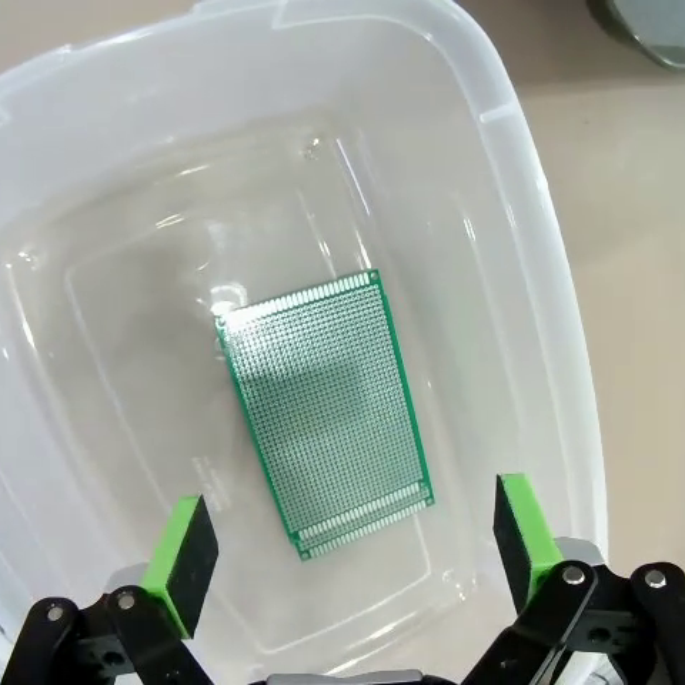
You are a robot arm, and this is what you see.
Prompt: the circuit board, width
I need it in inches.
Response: 3.3

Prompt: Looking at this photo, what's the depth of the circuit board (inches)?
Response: 9.9

